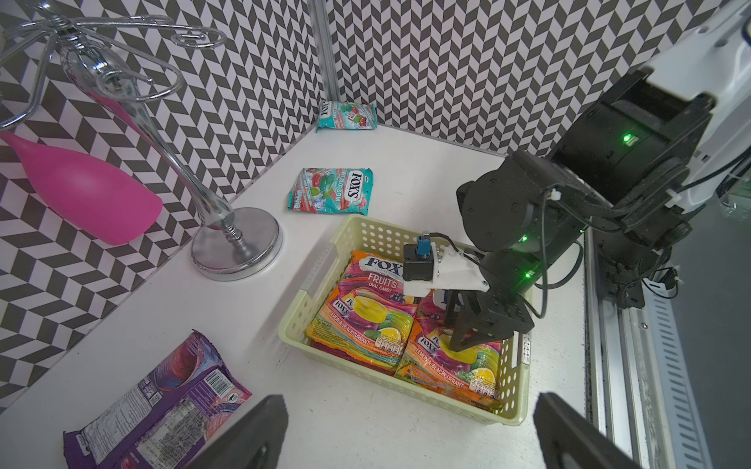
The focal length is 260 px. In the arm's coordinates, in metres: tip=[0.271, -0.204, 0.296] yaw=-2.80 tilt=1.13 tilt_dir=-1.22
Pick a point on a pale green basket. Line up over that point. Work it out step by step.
Pale green basket: at (363, 233)
Spot straight below the gripper: (398, 447)
Gap right in the picture ≈ -0.054 m
Gap up in the picture ≈ 0.271 m
Picture right, in the arm's axes = (cos(yaw), sin(yaw)) = (cos(-2.80), sin(-2.80)) = (-0.942, -0.335)
Picture up, in the arm's axes = (-sin(yaw), cos(yaw)) = (0.335, -0.942)
Move = gap right * picture right + gap up * picture up = -0.054 * (-0.942, -0.335) + 0.271 * (0.335, -0.942) = (0.142, -0.237) m
Target = tip + move = (0.271, -0.204) + (0.142, -0.237) = (0.413, -0.441) m
Distance to move = sqrt(0.142^2 + (-0.237)^2) = 0.276 m
Lined up to begin with (within 0.02 m)? 0.276 >= 0.02, so no
